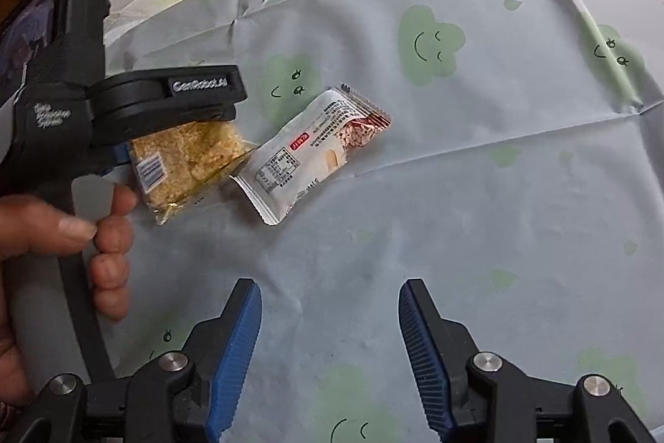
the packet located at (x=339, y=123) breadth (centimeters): 3.8
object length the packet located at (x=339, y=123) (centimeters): 9.1
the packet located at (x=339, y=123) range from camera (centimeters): 21.5
